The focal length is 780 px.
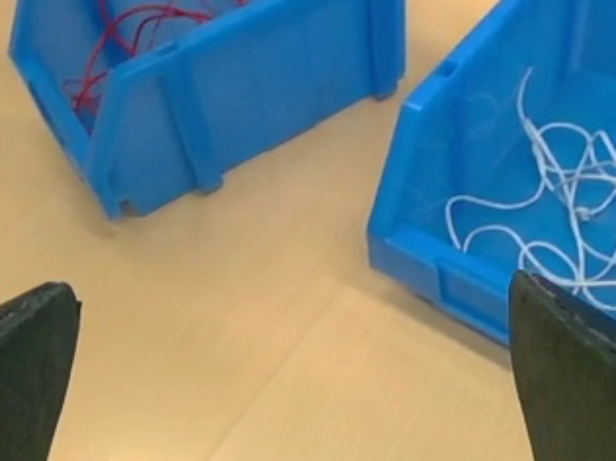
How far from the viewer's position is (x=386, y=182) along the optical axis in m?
0.365

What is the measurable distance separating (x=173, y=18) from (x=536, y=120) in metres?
0.259

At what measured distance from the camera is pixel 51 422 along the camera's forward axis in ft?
0.448

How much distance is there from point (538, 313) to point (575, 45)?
0.401 metres

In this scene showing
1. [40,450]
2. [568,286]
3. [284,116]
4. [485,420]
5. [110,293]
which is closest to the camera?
[40,450]

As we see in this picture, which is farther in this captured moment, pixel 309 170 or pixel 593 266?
pixel 309 170

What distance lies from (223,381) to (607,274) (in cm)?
20.6

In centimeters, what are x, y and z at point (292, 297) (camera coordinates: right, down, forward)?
(-0.8, 3.6, 42.4)

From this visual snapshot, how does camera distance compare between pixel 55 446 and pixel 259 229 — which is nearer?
pixel 55 446

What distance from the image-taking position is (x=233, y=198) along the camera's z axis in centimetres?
47.6

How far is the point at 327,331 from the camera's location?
16.11 inches

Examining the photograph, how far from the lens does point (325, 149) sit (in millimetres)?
492

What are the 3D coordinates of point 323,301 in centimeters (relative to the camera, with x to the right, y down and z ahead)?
(0.9, 3.8, 42.0)

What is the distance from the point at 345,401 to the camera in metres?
0.382

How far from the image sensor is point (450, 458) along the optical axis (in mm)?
358

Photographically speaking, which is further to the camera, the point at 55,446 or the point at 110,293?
the point at 110,293

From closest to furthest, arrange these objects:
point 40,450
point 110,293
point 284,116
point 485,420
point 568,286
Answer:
point 40,450 → point 485,420 → point 568,286 → point 110,293 → point 284,116

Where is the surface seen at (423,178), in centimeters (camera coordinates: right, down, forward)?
(5.7, -2.6, 37.9)

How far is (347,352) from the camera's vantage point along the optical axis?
39.9 centimetres

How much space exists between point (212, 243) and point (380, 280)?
0.102m

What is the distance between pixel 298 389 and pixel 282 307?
5.0 centimetres

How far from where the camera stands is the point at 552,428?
123 millimetres

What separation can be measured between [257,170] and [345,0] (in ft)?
0.388
